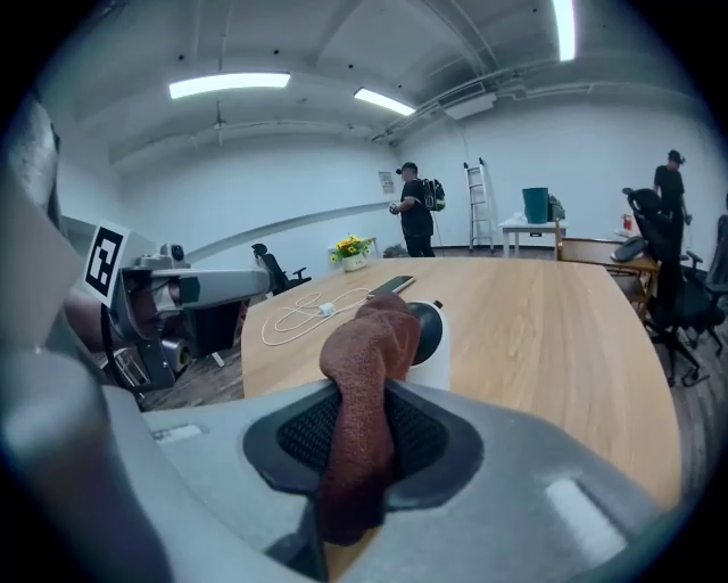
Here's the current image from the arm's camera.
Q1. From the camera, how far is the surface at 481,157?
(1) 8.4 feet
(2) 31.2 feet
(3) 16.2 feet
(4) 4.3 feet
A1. 1

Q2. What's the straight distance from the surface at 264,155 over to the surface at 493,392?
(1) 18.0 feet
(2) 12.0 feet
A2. 2

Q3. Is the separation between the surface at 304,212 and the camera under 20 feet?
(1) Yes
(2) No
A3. 1

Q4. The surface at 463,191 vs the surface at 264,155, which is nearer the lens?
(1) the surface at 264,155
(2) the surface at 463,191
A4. 1

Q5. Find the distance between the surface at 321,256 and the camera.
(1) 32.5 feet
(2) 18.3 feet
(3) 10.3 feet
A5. 3

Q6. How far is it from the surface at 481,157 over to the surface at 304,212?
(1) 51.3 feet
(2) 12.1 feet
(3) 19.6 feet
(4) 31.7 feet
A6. 2

